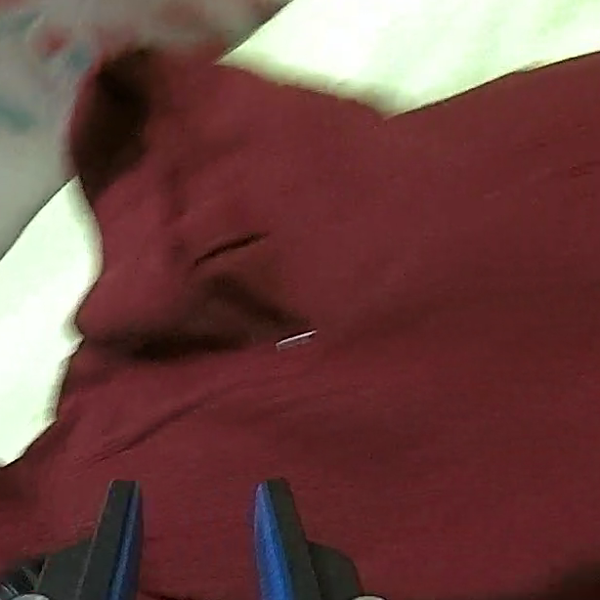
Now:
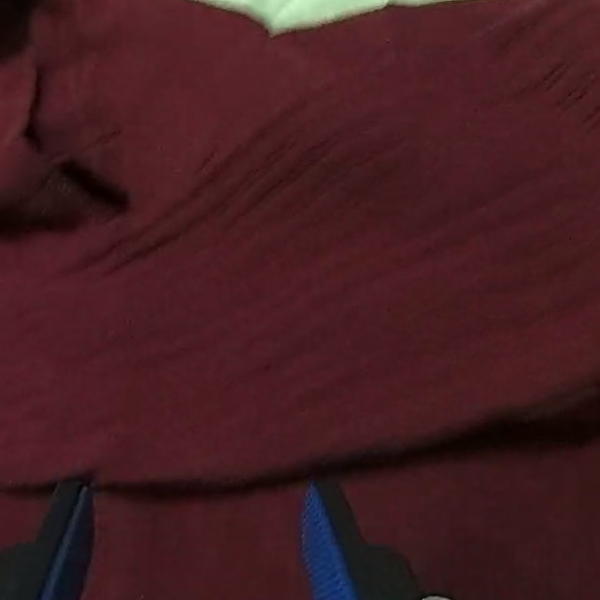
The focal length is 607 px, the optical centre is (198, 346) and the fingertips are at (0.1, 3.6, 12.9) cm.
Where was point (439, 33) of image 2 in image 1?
[582, 96]
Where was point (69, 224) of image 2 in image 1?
[232, 343]
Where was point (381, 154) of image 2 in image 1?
[524, 241]
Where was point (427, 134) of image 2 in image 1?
[568, 212]
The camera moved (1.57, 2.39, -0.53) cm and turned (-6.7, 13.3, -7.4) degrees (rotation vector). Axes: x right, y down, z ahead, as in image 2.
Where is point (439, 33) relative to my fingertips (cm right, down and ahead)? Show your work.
In image 1: (582, 96)
Lens distortion: too large to triangulate
Depth ≈ 20.5 cm
Right of the camera ≈ 9.6 cm
Down from the camera ≈ -12.5 cm
Offset = (right, down, depth) - fingertips = (9.6, -12.5, 20.5) - (0.1, 3.6, 12.9) = (9.5, -16.1, 7.6) cm
Between the fingers? no
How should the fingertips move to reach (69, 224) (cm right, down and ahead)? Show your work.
In image 1: (232, 343)
Lens distortion: too large to triangulate
Depth ≈ 29.7 cm
Right of the camera ≈ -6.5 cm
Down from the camera ≈ -6.2 cm
Offset = (right, down, depth) - fingertips = (-6.5, -6.2, 29.7) - (0.1, 3.6, 12.9) = (-6.6, -9.8, 16.8) cm
Between the fingers? no
